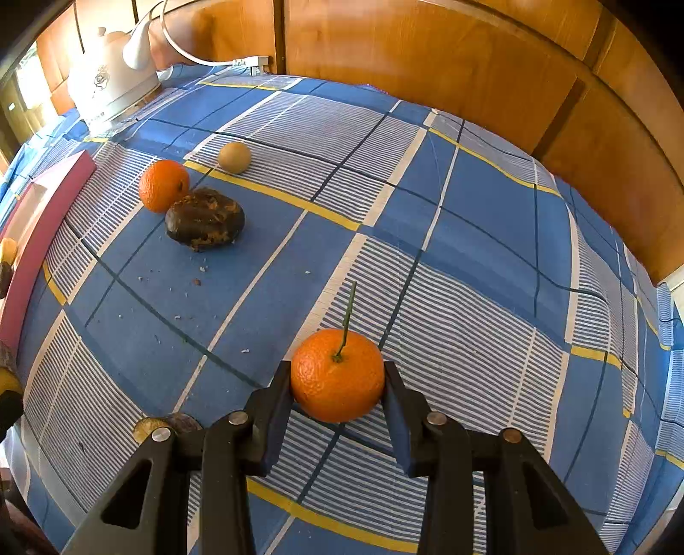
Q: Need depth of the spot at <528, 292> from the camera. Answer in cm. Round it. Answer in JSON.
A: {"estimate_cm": 15}
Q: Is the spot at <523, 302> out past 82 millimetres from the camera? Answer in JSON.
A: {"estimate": true}
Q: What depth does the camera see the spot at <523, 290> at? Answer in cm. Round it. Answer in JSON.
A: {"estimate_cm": 15}
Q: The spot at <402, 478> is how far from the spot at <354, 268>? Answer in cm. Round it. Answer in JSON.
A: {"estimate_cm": 12}
